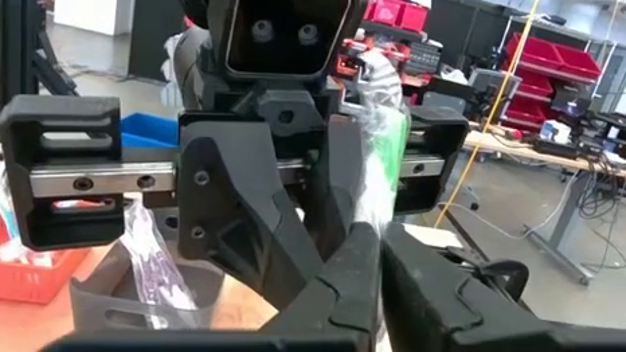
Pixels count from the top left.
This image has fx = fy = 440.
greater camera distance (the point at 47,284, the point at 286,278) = point at 47,284
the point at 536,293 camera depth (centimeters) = 245
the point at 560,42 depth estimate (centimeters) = 490
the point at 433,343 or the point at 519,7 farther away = point at 519,7
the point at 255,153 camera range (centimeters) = 15
